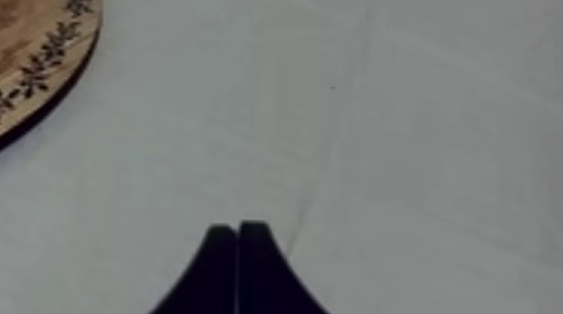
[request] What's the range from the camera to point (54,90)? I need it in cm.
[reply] Roughly 32.4 centimeters from the viewpoint.
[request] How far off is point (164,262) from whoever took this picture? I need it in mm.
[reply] I'd say 287 millimeters.
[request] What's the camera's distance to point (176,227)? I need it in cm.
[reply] Maybe 30.2 centimeters.
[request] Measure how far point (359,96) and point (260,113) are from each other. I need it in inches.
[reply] Estimated: 3.0 inches.
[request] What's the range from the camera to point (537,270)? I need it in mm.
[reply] It's about 344 millimeters away.
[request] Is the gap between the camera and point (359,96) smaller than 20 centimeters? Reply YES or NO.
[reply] NO
